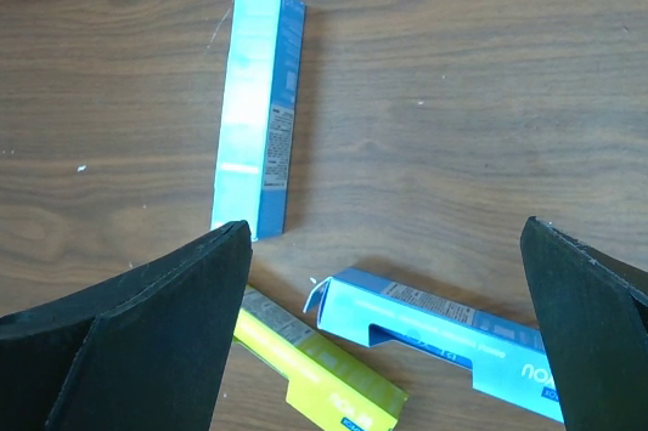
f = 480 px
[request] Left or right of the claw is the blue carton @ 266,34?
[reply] left
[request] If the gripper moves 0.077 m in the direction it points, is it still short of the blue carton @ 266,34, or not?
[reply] yes
